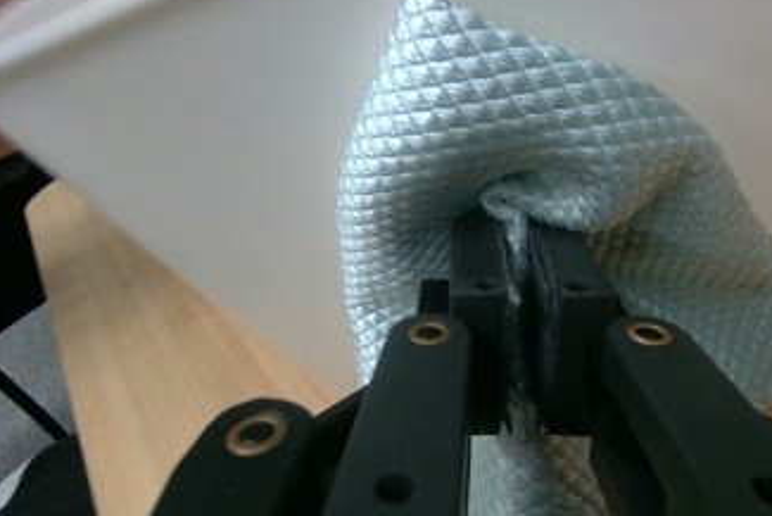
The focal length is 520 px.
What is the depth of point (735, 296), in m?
0.102
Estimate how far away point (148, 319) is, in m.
0.275
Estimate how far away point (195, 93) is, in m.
0.112
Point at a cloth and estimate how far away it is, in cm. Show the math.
Pixel: (573, 170)
Endpoints: (340, 180), (748, 202)
Apparent span = √((748 - 340)² + (202 - 180)²) = 409 px
Physical span ≈ 7.3 cm
Distance = focal length × physical span / apparent span = 520 × 7.3 / 409 = 9.3 cm
